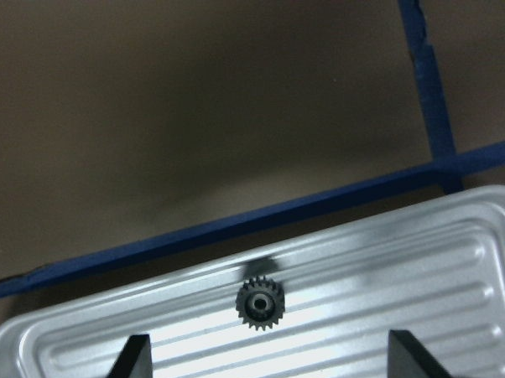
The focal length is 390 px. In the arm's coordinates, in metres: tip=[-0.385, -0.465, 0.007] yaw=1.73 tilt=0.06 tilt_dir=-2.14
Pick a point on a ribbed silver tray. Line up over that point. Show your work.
Ribbed silver tray: at (413, 269)
Going straight down, the gripper lands at: (266, 335)
Offset right in the picture: about 0.065 m
Offset up in the picture: about 0.025 m
Picture right, in the arm's axes = (cos(yaw), sin(yaw)) = (cos(1.73), sin(1.73)) = (-0.159, 0.987)
Picture up, in the arm's axes = (-sin(yaw), cos(yaw)) = (-0.987, -0.159)
Move = offset right * picture right + offset up * picture up = 0.065 * (-0.159, 0.987) + 0.025 * (-0.987, -0.159) = (-0.035, 0.060) m
Target = tip + move = (-0.385, -0.465) + (-0.035, 0.060) = (-0.420, -0.405) m
Length of the move = sqrt((-0.035)^2 + 0.060^2) = 0.069 m
Lined up to begin with (within 0.02 m)? 0.069 >= 0.02, so no
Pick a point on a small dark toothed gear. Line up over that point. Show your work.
Small dark toothed gear: at (260, 302)
Going straight down, the gripper lands at: (266, 335)
Offset right in the picture: about -0.003 m
Offset up in the picture: about 0.013 m
Picture right, in the arm's axes = (cos(yaw), sin(yaw)) = (cos(1.73), sin(1.73)) = (-0.159, 0.987)
Picture up, in the arm's axes = (-sin(yaw), cos(yaw)) = (-0.987, -0.159)
Move = offset right * picture right + offset up * picture up = -0.003 * (-0.159, 0.987) + 0.013 * (-0.987, -0.159) = (-0.012, -0.005) m
Target = tip + move = (-0.385, -0.465) + (-0.012, -0.005) = (-0.397, -0.470) m
Length of the move = sqrt((-0.012)^2 + (-0.005)^2) = 0.013 m
Lined up to begin with (within 0.02 m)? 0.013 < 0.02, so yes
